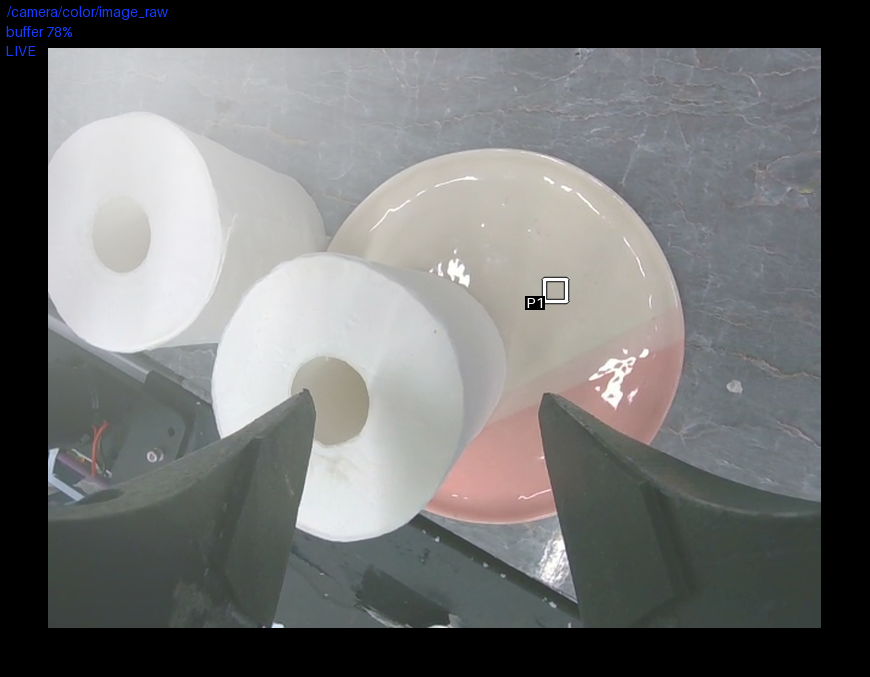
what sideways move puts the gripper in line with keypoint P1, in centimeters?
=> Centering the tool tip on keypoint P1 calls for a sideways translation of 6.9cm to the right.
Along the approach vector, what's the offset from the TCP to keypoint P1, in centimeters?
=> The axial distance from the jaws to keypoint P1 is 10.5cm.
